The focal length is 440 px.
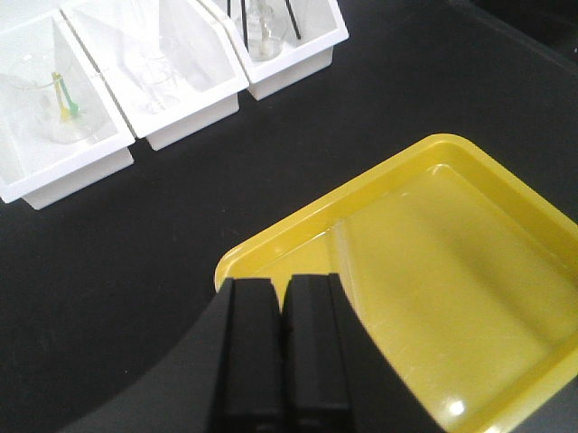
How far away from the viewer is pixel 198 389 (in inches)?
2.81

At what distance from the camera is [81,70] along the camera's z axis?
0.53 m

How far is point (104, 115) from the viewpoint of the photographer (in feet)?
1.73

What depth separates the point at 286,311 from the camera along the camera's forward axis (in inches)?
3.96

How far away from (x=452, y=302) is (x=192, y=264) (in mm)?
267

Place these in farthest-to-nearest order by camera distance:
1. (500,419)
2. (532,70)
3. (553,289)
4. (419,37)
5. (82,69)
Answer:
1. (419,37)
2. (532,70)
3. (82,69)
4. (553,289)
5. (500,419)

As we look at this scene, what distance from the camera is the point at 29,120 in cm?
61.3

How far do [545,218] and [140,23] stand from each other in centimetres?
58.7

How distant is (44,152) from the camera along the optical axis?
1.966 feet

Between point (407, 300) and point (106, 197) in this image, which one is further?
point (106, 197)

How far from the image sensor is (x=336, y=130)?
1.911 ft

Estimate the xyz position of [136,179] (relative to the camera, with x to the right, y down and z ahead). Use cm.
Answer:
(-18.1, -2.3, 56.3)

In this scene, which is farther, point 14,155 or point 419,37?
point 419,37

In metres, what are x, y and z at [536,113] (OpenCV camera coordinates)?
(0.322, -0.106, 0.571)

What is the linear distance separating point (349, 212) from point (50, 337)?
33.6 cm

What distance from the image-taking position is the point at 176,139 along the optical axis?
59.0 cm

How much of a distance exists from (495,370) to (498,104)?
0.34m

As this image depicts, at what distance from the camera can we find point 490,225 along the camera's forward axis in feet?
1.58

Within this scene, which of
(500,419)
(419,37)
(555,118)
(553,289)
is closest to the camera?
(500,419)

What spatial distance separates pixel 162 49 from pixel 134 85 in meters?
0.08

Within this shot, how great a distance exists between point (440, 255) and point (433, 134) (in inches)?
5.72

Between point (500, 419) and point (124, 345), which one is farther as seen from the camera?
point (124, 345)

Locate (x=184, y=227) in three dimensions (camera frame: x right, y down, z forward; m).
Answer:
(-0.111, 0.035, 0.515)
